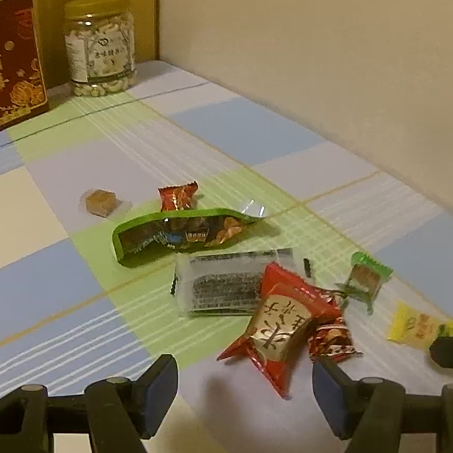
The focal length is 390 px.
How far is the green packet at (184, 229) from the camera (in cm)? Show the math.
Actual size ≈ 10.3 cm
Opposite edges: (113, 240), (260, 218)
Apparent size = √((260 − 113)² + (240 − 218)²) = 149 px
Distance from the camera = focal length × actual size ÷ apparent size = 390 × 10.3 ÷ 149 = 27.0 cm
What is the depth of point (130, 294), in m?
0.249
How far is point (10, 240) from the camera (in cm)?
27.7
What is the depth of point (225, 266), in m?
0.242
